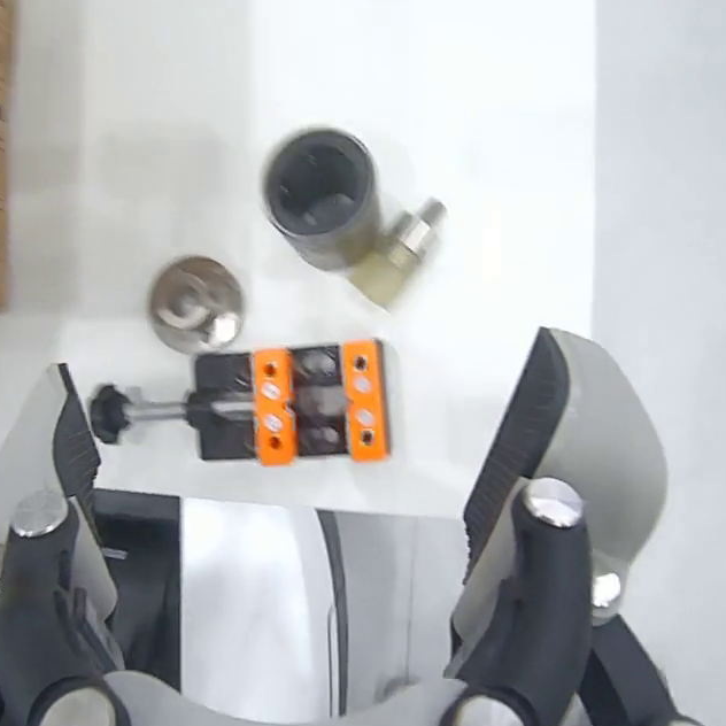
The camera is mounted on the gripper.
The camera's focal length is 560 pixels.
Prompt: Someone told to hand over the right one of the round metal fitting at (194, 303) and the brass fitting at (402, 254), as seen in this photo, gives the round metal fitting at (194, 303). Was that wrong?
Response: yes

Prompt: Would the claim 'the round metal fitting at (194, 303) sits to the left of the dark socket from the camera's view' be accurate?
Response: yes

